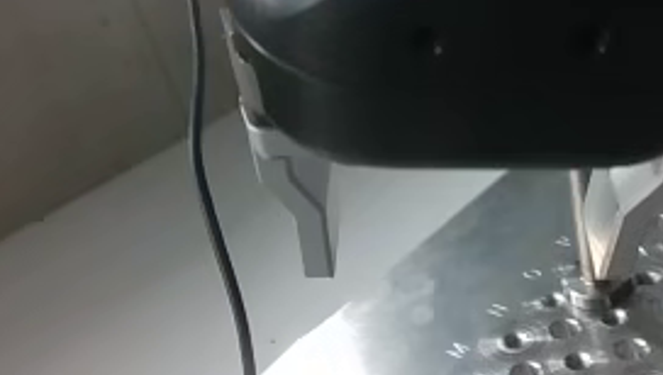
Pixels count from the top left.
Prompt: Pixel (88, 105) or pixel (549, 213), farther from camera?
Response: Pixel (88, 105)

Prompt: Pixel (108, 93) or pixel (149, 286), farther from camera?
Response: Pixel (108, 93)

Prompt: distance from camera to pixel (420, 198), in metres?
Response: 1.75 m

